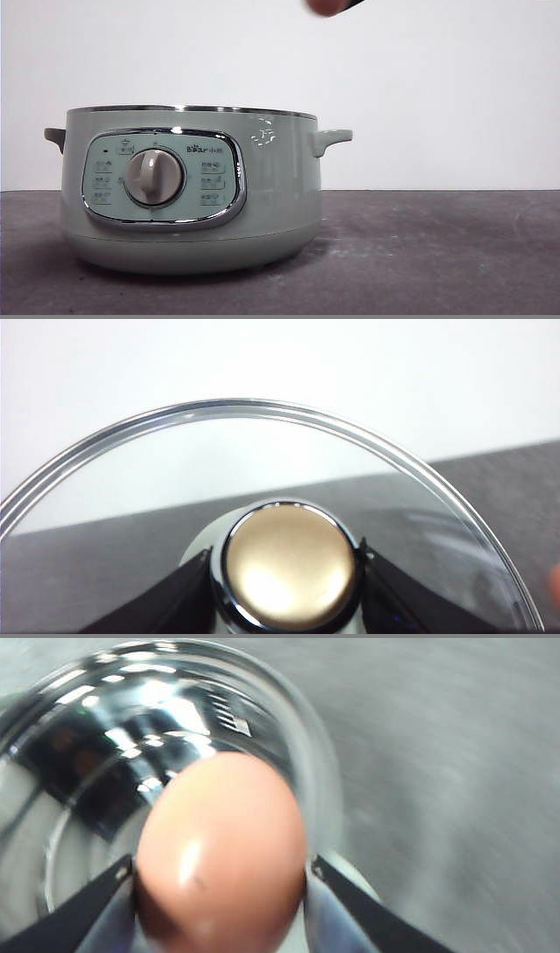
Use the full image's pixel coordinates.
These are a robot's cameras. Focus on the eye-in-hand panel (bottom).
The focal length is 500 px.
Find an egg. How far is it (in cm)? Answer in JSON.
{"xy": [219, 866], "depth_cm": 10.6}
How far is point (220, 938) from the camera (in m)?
0.105
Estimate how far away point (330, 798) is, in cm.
25.2
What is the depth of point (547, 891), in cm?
33.2
